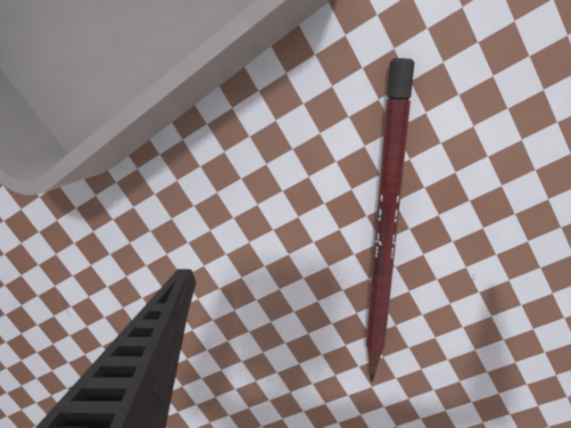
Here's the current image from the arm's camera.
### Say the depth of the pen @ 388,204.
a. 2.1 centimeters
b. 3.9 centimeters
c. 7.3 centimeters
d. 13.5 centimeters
d.

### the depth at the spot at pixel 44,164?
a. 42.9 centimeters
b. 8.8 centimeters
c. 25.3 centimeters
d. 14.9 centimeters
d.

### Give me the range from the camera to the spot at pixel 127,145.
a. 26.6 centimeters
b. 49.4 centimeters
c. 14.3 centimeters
c.

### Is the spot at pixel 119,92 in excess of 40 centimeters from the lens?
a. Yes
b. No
b.

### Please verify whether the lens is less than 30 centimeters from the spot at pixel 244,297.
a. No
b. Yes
b.

